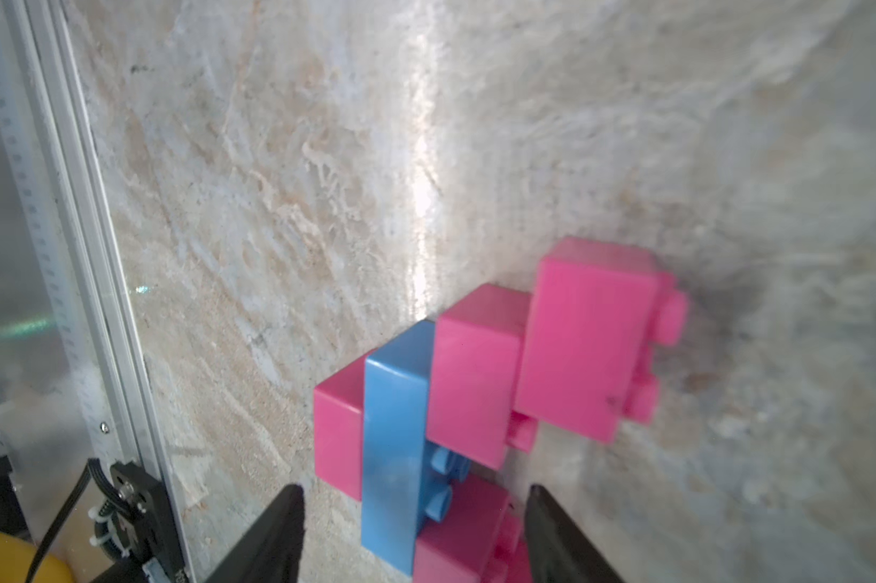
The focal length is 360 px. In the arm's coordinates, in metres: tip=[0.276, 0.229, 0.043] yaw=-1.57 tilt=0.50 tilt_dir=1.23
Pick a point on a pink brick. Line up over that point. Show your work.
Pink brick: pixel (463, 551)
Spot straight below the gripper: (423, 504)
Gap right in the picture ≈ 0.011 m
Gap up in the picture ≈ -0.013 m
Picture right, in the arm's axes = (cos(yaw), sin(yaw)) = (cos(-1.57), sin(-1.57)) = (0.001, -1.000)
Picture up, in the arm's axes = (-sin(yaw), cos(yaw)) = (1.000, 0.001)
Move = gap right × picture right + gap up × picture up = 0.011 × (0.001, -1.000) + (-0.013) × (1.000, 0.001) = (-0.013, -0.011) m
Target = tip + move = (0.276, 0.229) + (-0.013, -0.011) = (0.263, 0.218) m
Distance to move = √((-0.013)² + (-0.011)²) = 0.017 m
Already lined up (within 0.02 m)? 0.017 < 0.02, so yes
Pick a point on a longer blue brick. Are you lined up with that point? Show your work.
Longer blue brick: pixel (393, 424)
Spot straight below the gripper: (423, 504)
Gap right in the picture ≈ -0.009 m
Gap up in the picture ≈ 0.020 m
Picture right, in the arm's axes = (cos(yaw), sin(yaw)) = (cos(-1.57), sin(-1.57)) = (0.001, -1.000)
Picture up, in the arm's axes = (-sin(yaw), cos(yaw)) = (1.000, 0.001)
Move = gap right × picture right + gap up × picture up = -0.009 × (0.001, -1.000) + 0.020 × (1.000, 0.001) = (0.020, 0.009) m
Target = tip + move = (0.276, 0.229) + (0.020, 0.009) = (0.296, 0.238) m
Distance to move = √(0.020² + 0.009²) = 0.022 m
Lined up (within 0.02 m)? 0.022 ≥ 0.02, so no
